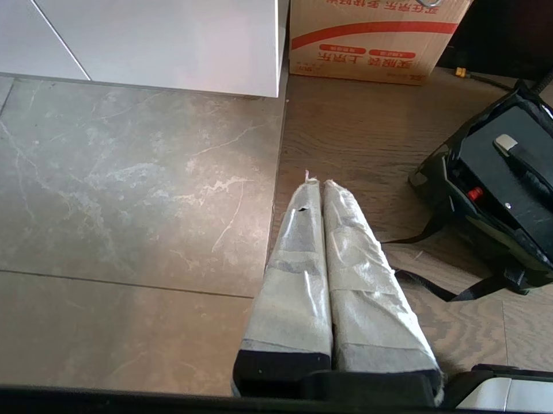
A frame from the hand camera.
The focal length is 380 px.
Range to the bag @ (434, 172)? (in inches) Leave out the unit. 24.7
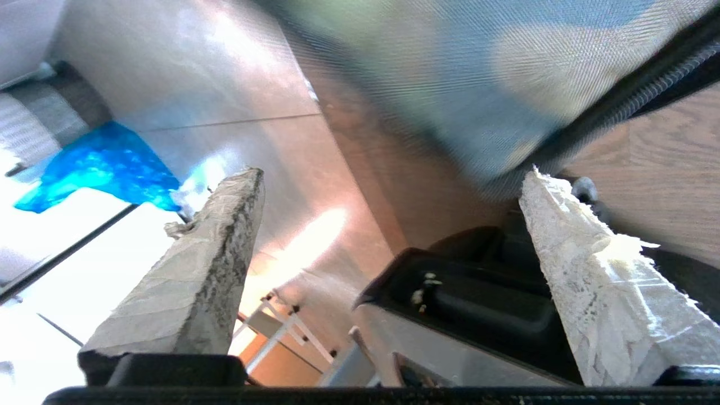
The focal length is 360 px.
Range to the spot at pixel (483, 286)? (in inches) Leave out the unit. 12.3
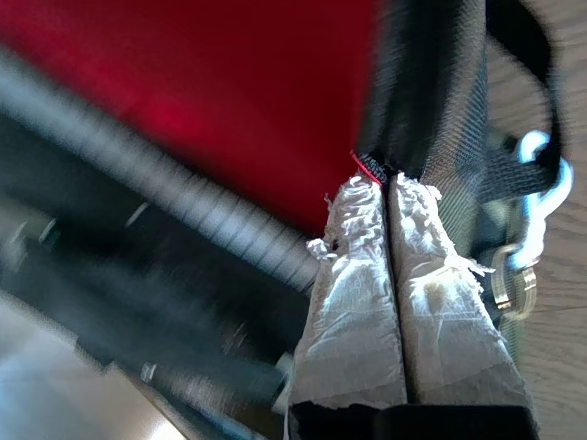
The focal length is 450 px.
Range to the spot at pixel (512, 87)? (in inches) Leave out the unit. 10.0
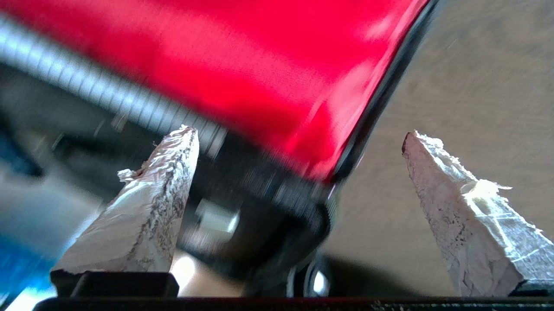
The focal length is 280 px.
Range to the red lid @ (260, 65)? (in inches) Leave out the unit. 5.8
